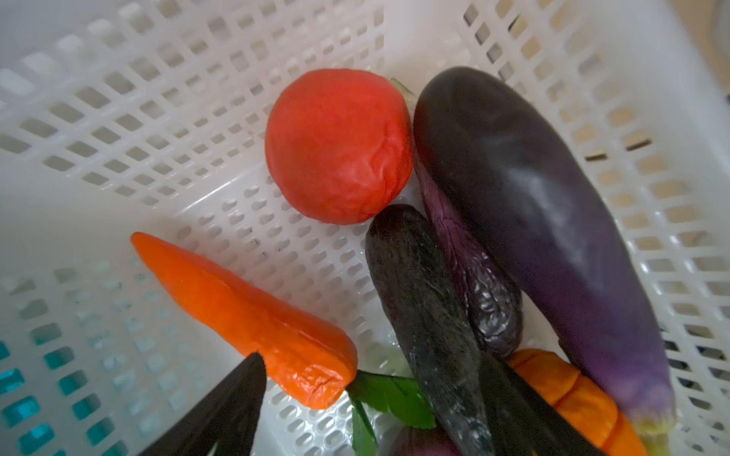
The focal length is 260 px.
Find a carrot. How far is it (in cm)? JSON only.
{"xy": [308, 350], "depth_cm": 12.8}
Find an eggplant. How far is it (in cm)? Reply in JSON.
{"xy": [495, 155], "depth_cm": 9.7}
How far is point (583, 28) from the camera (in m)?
0.095
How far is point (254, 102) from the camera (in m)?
0.130
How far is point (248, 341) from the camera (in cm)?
12.9
